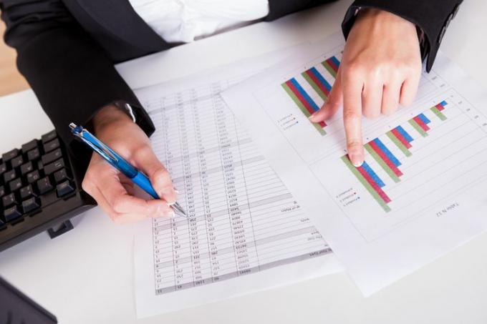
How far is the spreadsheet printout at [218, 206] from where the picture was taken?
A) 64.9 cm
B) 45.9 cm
A
